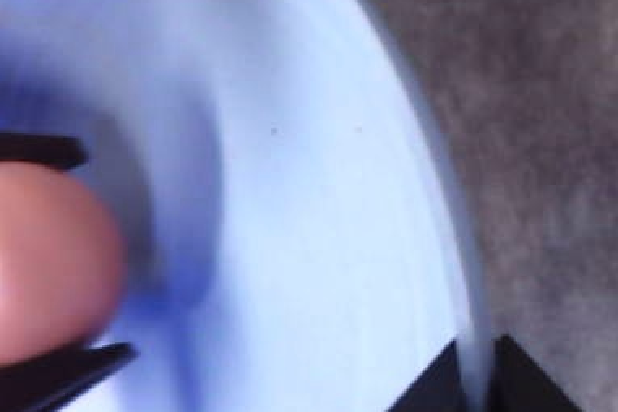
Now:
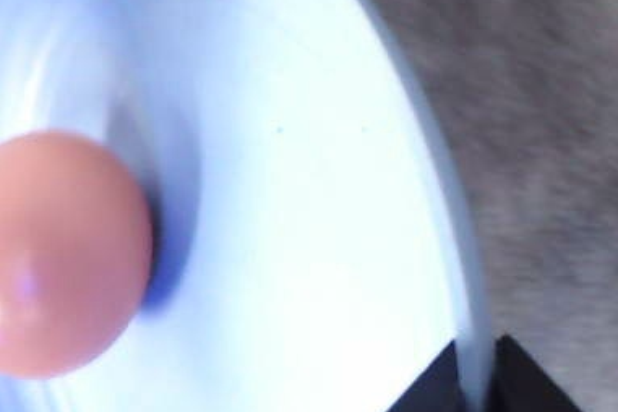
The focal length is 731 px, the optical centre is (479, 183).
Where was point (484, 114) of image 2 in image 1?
[535, 139]
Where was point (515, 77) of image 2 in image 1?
[564, 106]
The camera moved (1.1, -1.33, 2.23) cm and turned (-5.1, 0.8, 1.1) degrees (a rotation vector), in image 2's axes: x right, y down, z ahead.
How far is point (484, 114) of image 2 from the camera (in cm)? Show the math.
Same point in image 1: (535, 139)
Lens distortion: small
Without the rotation = (535, 139) rotated by (5.1, -0.8, -1.1) degrees = (524, 72)
Parallax in y = 72 − 114 = -42 px
Pixels from centre = 72 − 183 = -111 px
Depth = (focal length × move down − pixels from centre × move ahead) / parallax = (731 × (-1.33) − (-111) × 2.23) / (-42) = (-972.23 − (-247.53)) / (-42) = -724.7 / (-42) = 17.3 cm
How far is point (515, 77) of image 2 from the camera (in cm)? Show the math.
Same point in image 1: (564, 106)
Lens distortion: small
Without the rotation = (564, 106) rotated by (5.1, -0.8, -1.1) degrees = (553, 38)
Parallax in y = 38 − 77 = -39 px
Pixels from centre = 38 − 183 = -145 px
Depth = (focal length × move down − pixels from centre × move ahead) / parallax = (731 × (-1.33) − (-145) × 2.23) / (-39) = (-972.23 − (-323.35)) / (-39) = -648.88 / (-39) = 16.6 cm
